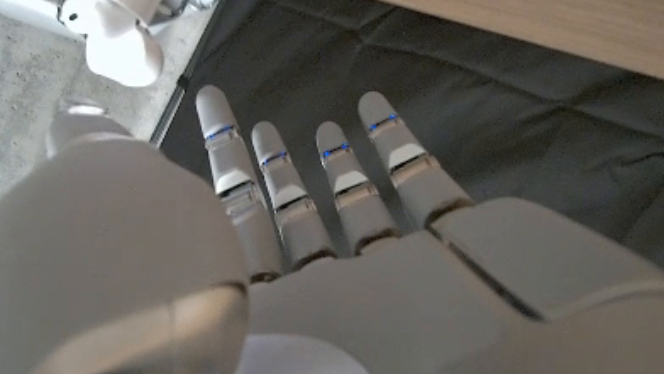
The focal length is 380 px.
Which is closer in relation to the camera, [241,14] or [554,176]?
[554,176]

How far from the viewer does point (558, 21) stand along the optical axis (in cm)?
42.2

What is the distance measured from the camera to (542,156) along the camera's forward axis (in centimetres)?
48.6

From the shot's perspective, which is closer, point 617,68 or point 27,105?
point 617,68

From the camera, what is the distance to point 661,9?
0.340 m

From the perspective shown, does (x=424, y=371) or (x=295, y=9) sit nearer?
(x=424, y=371)

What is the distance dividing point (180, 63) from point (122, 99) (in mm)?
156

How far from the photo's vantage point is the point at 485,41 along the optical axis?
518 mm

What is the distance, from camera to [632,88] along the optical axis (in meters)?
0.454

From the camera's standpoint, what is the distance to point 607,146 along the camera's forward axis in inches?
18.14

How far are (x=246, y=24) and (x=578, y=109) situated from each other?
563 millimetres

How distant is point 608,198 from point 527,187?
74 millimetres

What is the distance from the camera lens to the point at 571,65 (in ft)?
1.566

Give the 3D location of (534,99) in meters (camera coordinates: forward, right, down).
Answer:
(0.493, 0.237, -0.098)

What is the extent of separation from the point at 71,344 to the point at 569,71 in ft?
1.798

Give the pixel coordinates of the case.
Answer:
(119,33)

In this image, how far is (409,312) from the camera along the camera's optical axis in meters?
0.068

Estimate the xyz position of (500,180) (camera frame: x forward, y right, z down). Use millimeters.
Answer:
(503, 202, -9)
